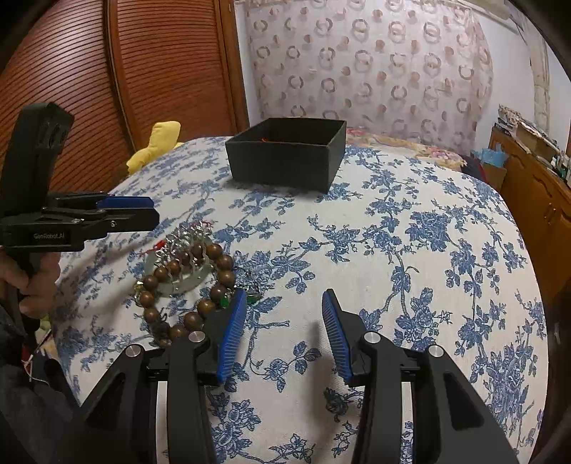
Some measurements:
Q: What's the depth of pixel [261, 374] in this frame?
A: 0.113 m from the camera.
Q: Give me the range from the camera to pixel [181, 167].
A: 0.349 m, roughly.
Q: Tell me the distance from the camera to pixel [235, 138].
A: It's roughly 0.258 m from the lens.
Q: Pixel [299, 381] — depth?
A: About 0.109 m from the camera.
